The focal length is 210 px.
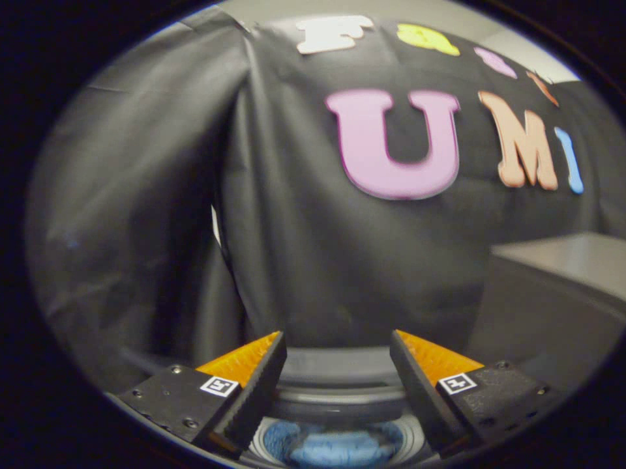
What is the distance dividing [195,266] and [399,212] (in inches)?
14.83

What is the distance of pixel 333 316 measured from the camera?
35.7cm

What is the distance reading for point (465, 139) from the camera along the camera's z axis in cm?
28.4

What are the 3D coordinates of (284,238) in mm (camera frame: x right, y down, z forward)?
(-48, 8, 354)

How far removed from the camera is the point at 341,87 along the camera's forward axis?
31.1 cm

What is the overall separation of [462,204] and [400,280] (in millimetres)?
192

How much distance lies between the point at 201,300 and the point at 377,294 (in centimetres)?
32.6

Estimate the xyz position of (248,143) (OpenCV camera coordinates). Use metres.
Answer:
(-0.120, -0.186, 0.340)

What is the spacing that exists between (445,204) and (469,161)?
0.369 feet

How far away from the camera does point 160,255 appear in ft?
0.895

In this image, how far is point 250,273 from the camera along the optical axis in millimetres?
363

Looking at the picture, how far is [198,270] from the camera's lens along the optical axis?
0.358 meters

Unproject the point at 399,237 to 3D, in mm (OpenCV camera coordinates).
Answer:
(141, 5, 330)

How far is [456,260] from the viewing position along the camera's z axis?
315 millimetres

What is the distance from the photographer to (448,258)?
12.52 inches

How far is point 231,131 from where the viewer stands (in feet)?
1.147

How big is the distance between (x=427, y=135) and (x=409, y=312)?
371mm

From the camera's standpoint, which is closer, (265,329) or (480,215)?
(480,215)

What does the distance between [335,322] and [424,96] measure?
52.4 centimetres
